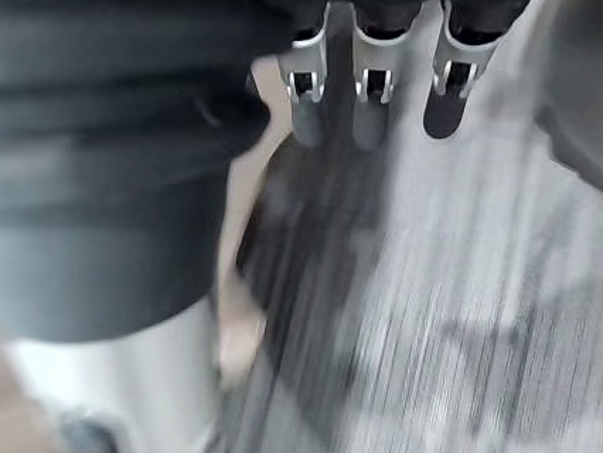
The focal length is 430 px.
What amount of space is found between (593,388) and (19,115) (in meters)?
0.507

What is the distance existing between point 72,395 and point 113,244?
0.043m

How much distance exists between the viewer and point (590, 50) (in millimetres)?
215

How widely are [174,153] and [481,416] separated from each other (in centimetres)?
49.7

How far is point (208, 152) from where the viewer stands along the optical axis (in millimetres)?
69

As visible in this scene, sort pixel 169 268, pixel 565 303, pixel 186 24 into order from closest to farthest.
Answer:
pixel 186 24
pixel 169 268
pixel 565 303

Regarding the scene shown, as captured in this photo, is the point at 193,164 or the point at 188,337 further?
the point at 188,337

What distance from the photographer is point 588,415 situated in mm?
407

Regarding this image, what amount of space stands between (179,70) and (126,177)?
0.061 feet

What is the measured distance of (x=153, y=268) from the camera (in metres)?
0.081

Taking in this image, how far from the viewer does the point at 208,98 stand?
0.066 m

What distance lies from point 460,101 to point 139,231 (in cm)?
11.4

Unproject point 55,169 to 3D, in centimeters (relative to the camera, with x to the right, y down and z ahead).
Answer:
(-3.5, -0.8, 6.4)

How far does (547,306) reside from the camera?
0.433 m

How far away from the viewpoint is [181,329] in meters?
0.094

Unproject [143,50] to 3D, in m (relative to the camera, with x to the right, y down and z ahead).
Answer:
(-0.020, -0.023, 0.056)

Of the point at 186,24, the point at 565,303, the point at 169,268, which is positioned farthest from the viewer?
the point at 565,303

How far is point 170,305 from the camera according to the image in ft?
0.291

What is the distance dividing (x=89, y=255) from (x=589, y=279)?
473mm

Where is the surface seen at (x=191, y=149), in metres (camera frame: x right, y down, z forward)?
(-0.017, -0.012, 0.068)

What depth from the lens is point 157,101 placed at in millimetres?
63

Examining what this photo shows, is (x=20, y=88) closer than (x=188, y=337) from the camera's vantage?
Yes
